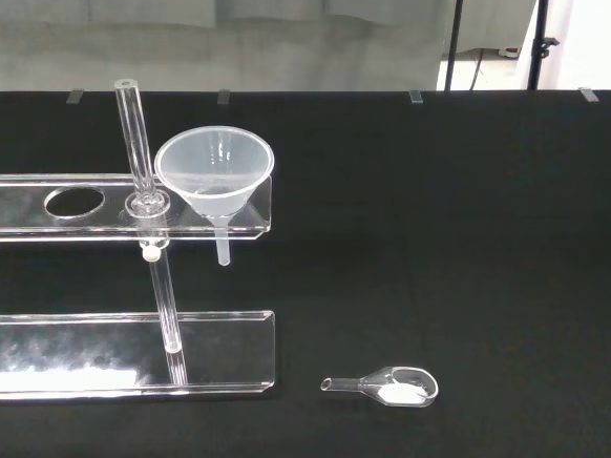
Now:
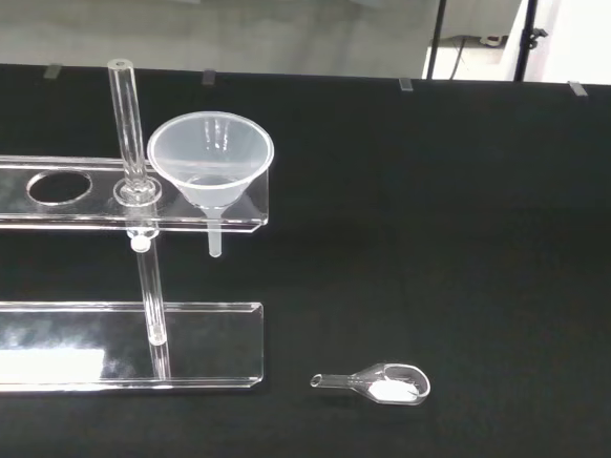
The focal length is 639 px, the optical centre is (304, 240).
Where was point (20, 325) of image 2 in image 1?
[43, 336]
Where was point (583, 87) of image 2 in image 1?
[594, 93]
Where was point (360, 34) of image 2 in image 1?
[373, 50]
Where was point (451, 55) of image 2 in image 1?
[470, 67]
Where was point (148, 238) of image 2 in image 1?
[159, 248]
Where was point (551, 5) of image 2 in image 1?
[563, 14]
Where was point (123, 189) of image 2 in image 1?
[134, 202]
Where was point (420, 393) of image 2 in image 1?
[428, 395]
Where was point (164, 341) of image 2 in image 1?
[179, 349]
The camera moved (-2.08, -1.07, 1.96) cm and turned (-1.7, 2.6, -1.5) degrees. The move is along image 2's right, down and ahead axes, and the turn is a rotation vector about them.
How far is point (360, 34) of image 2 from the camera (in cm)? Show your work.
Same point in image 1: (373, 50)
Lens distortion: small
Without the rotation = (373, 50) rotated by (1.7, -2.6, 1.5) degrees = (350, 32)
Parallax in x = 350 − 360 = -10 px
Pixels from centre = 350 − 304 = 46 px
Depth = (focal length × move right − pixels from centre × move ahead) / parallax = (639 × (-2.08) − 46 × 1.96) / (-10) = (-1329.12 − 90.16) / (-10) = -1419.28 / (-10) = 141.9 cm
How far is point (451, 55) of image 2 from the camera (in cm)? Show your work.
Same point in image 1: (470, 67)
Lens distortion: small
Without the rotation = (470, 67) rotated by (1.7, -2.6, 1.5) degrees = (445, 53)
Parallax in x = 445 − 451 = -6 px, too small to triangulate
Depth ≈ 270.7 cm
